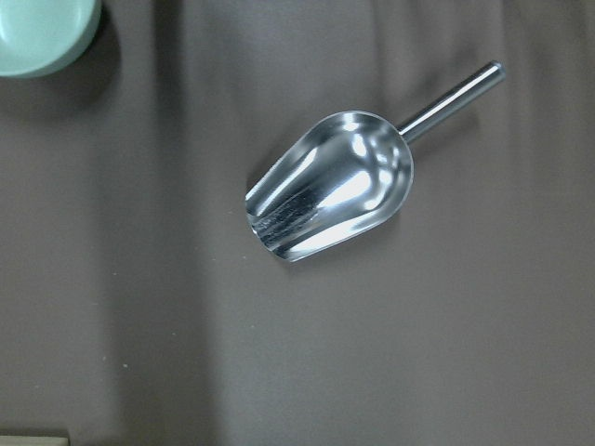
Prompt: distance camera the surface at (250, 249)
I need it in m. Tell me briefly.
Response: The surface at (250, 249) lies at roughly 0.383 m from the camera.

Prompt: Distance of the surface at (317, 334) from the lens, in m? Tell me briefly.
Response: The range from the camera to the surface at (317, 334) is 0.388 m.

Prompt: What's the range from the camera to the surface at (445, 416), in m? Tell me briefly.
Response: In camera coordinates, the surface at (445, 416) has a depth of 0.396 m.

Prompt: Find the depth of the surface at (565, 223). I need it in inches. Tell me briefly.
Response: The distance from the camera to the surface at (565, 223) is 15.6 in.

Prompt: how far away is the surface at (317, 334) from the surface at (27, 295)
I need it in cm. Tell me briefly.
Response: The estimated distance from the surface at (317, 334) to the surface at (27, 295) is 25.7 cm.

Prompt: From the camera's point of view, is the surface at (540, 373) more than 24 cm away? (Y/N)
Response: Y.

